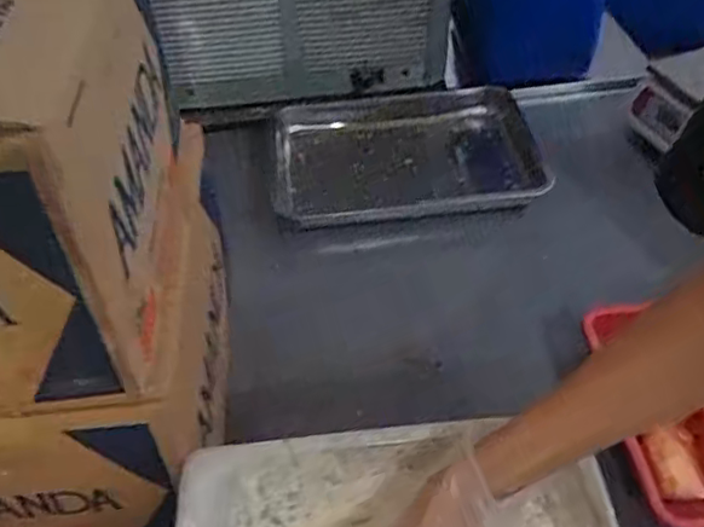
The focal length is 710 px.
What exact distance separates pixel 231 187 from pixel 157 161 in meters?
0.447

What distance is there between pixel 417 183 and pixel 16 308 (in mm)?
711

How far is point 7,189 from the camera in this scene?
382 millimetres

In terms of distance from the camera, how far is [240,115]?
121.7 centimetres

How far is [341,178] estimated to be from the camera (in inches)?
42.84

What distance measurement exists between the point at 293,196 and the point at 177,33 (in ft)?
1.009

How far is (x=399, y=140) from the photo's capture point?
44.77 inches

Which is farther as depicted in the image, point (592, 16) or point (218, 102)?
point (592, 16)

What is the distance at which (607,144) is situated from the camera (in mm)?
1022

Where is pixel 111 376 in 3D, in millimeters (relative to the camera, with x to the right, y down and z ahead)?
(-165, 78, 489)

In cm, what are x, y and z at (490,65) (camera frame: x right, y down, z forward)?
(24.6, -35.2, 126.6)

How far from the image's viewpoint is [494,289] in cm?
101.0

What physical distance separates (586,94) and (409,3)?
0.320 meters

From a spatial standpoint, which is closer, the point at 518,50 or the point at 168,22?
the point at 168,22

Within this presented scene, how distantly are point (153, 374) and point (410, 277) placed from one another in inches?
20.23

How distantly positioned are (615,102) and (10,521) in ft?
3.176

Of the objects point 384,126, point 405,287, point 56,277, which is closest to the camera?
point 56,277

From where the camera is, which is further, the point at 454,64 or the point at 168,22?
the point at 454,64

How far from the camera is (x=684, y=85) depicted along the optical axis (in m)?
1.044

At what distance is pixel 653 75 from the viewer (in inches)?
42.58

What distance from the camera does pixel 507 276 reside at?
1.007m

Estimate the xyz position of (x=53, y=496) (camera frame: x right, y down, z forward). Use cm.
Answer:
(-24.7, 19.3, 58.9)

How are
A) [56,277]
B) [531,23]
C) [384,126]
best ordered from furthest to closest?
[531,23] > [384,126] > [56,277]
